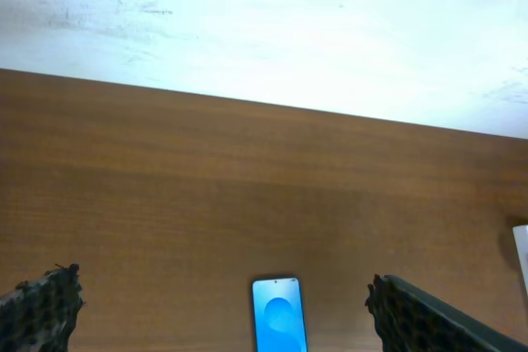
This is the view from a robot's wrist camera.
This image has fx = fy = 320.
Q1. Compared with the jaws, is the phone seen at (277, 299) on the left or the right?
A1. Right.

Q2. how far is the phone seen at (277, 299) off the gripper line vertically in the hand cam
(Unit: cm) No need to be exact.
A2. 30 centimetres down.

